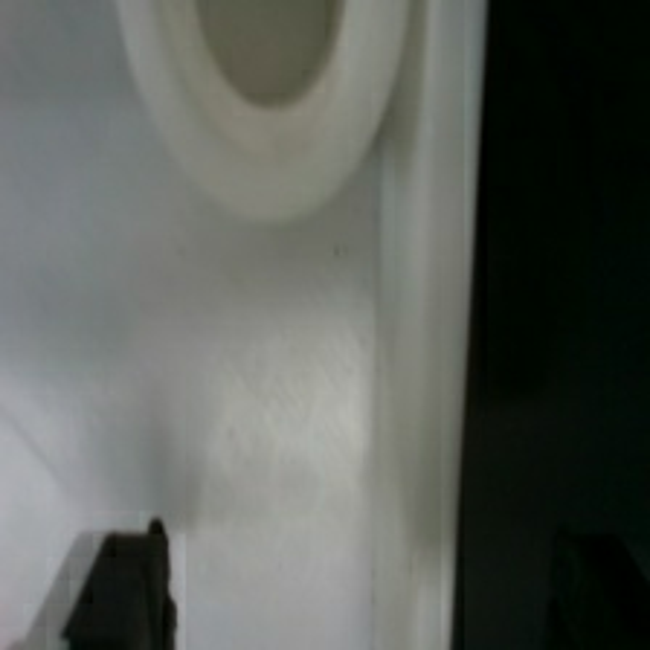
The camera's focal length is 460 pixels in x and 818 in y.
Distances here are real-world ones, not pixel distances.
<question>How far does the spot at pixel (161, 340) sit from the spot at pixel (274, 224)?</question>
<answer>2.5 centimetres</answer>
<question>Checking: how far is the spot at pixel (358, 184) from my camera right now?</question>
<answer>8.7 centimetres</answer>
<question>How far is the spot at pixel (274, 224) from where the picture was taken?</question>
<answer>8.7 centimetres</answer>
<question>Roughly how far is the spot at pixel (42, 50) from the spot at pixel (358, 184) in the actual scene?</question>
<answer>5.6 centimetres</answer>
<question>From where this photo was taken, how far away is the spot at pixel (224, 616)?</question>
<answer>10.2 centimetres</answer>
